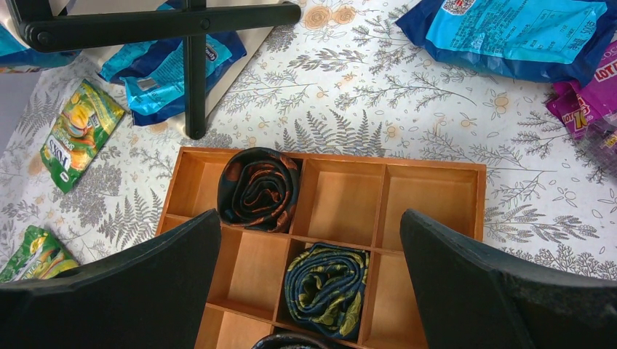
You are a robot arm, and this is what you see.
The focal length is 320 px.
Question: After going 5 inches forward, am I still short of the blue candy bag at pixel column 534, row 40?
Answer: yes

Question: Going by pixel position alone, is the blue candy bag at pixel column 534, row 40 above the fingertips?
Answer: Yes.

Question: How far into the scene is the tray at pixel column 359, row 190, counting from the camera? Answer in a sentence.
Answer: That's 14 inches.

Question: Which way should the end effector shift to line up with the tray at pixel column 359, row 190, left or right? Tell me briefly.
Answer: Going by the photo, right.

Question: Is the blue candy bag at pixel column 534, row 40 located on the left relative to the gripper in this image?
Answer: no

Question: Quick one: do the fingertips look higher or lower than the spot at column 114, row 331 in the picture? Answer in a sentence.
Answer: The fingertips are higher in the picture.

